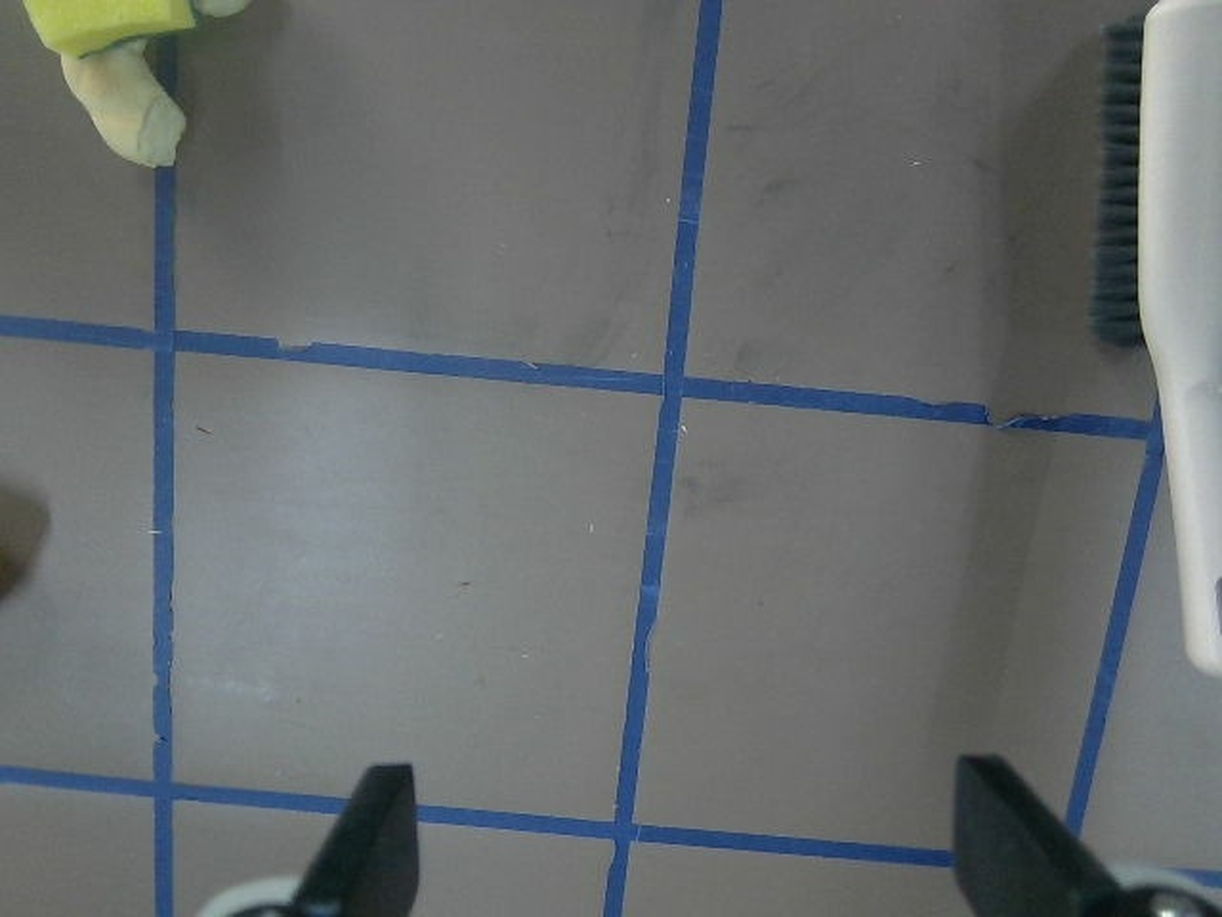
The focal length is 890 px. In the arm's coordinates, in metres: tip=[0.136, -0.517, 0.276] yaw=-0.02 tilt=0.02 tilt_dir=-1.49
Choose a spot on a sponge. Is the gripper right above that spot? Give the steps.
Sponge: pixel (73, 27)
Where the gripper would land: (642, 507)
Error right in the picture ≈ -0.224 m
Error up in the picture ≈ 0.209 m
Picture right, in the arm's axes = (cos(yaw), sin(yaw)) = (cos(-0.02), sin(-0.02)) = (1.000, -0.020)
Picture up, in the arm's axes = (-sin(yaw), cos(yaw)) = (0.020, 1.000)
Move = error right × picture right + error up × picture up = -0.224 × (1.000, -0.020) + 0.209 × (0.020, 1.000) = (-0.220, 0.213) m
Target = tip + move = (0.136, -0.517) + (-0.220, 0.213) = (-0.084, -0.304) m
Length of the move = √((-0.220)² + 0.213²) = 0.306 m
Lined up (within 0.02 m)? 0.306 ≥ 0.02, so no
